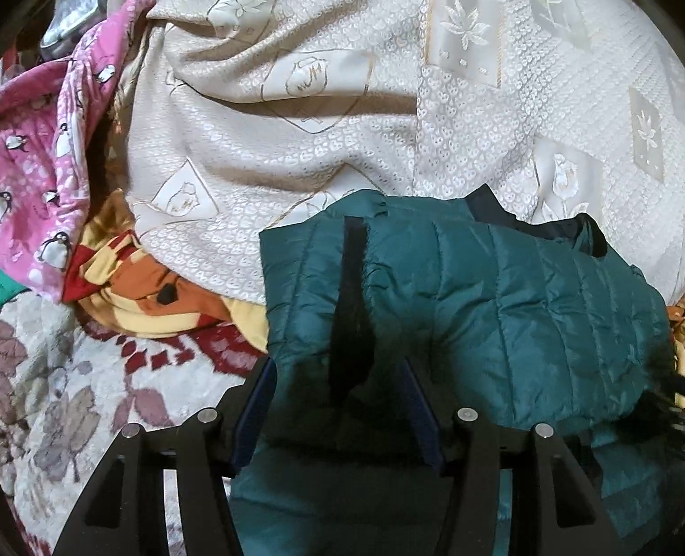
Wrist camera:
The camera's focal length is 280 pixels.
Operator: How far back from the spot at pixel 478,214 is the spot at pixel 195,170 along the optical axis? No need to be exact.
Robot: 83 millimeters.
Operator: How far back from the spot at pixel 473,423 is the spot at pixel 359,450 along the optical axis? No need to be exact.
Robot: 65 millimeters.
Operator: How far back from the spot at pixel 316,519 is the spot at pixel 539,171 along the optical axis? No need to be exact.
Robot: 129 millimeters.
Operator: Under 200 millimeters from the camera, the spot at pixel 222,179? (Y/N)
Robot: N.
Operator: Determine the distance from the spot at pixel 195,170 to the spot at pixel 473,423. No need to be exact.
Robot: 379 millimeters.
